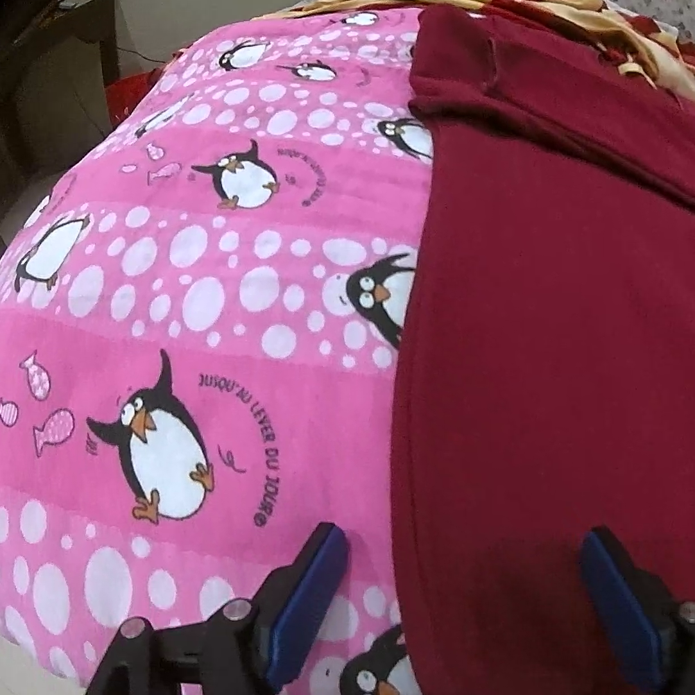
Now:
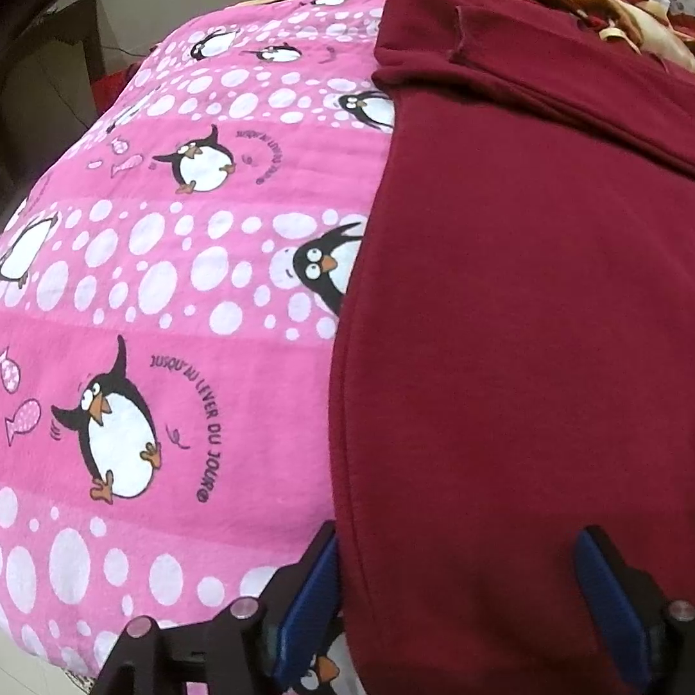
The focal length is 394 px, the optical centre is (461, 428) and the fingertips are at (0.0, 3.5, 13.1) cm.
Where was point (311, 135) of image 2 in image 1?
[353, 160]
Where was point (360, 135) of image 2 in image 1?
[401, 164]
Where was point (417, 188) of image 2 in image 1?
[461, 224]
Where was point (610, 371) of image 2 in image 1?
[638, 405]
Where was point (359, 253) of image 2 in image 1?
[414, 287]
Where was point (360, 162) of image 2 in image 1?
[403, 191]
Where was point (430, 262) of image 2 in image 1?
[478, 299]
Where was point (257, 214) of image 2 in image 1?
[305, 237]
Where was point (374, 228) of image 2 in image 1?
[426, 263]
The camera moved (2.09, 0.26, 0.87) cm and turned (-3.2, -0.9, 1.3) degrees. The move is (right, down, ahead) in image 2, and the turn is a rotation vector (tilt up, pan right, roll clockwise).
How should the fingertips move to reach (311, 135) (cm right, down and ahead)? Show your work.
Match in image 1: (353, 160)
Lens distortion: too large to triangulate
Depth by eye ≈ 15.7 cm
Right of the camera ≈ -8.1 cm
Down from the camera ≈ -15.7 cm
From the fingertips = (right, down, depth) - fingertips = (-8.1, -15.7, 15.7) - (0.0, 3.5, 13.1) = (-8.1, -19.2, 2.6) cm
Is that point where the fingertips would close? no
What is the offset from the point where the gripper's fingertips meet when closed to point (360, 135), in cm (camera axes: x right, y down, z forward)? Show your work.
Match in image 1: (401, 164)
Lens distortion: too large to triangulate
Depth by eye ≈ 16.6 cm
Right of the camera ≈ -5.5 cm
Down from the camera ≈ -16.0 cm
From the fingertips = (right, down, depth) - fingertips = (-5.5, -16.0, 16.6) - (0.0, 3.5, 13.1) = (-5.5, -19.5, 3.5) cm
Is that point where the fingertips would close? no
